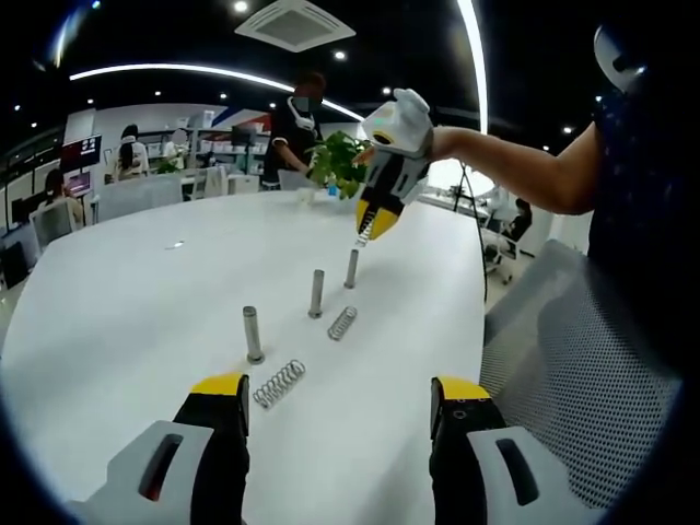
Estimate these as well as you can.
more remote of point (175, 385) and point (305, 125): Point (305, 125).
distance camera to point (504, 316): 29 centimetres.
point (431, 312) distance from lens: 31 centimetres.
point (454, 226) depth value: 103 centimetres.
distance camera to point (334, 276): 38 centimetres.
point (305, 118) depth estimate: 123 centimetres.
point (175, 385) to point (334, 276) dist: 28 centimetres.
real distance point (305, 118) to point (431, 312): 143 centimetres.
